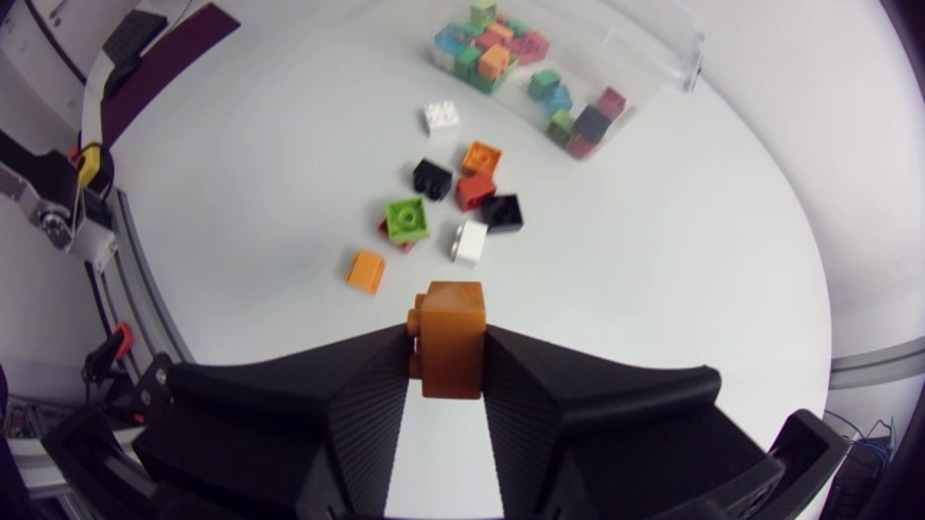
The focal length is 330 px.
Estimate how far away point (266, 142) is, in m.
0.329
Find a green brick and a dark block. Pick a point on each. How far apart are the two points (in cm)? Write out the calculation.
Green brick: at (406, 218), depth ~ 27.3 cm
Dark block: at (431, 178), depth ~ 29.0 cm
Gap across the image ~ 4.2 cm
Depth gap = 29.0 - 27.3 = 1.7 cm
Straight-line distance = sqrt(gap across the image**2 + depth gap**2) = sqrt(4.2**2 + 1.7**2) = 4.5 cm
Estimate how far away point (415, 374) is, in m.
0.096
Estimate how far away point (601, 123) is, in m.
0.271
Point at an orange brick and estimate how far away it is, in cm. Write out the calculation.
Position in the image: (364, 276)
Edges: (360, 288), (372, 254)
Apparent span = sqrt((372 - 360)**2 + (288 - 254)**2) = 36 px
Actual span ~ 3.0 cm
Distance = focal length * actual span / apparent span = 330 * 3.0 / 36 = 27.5 cm
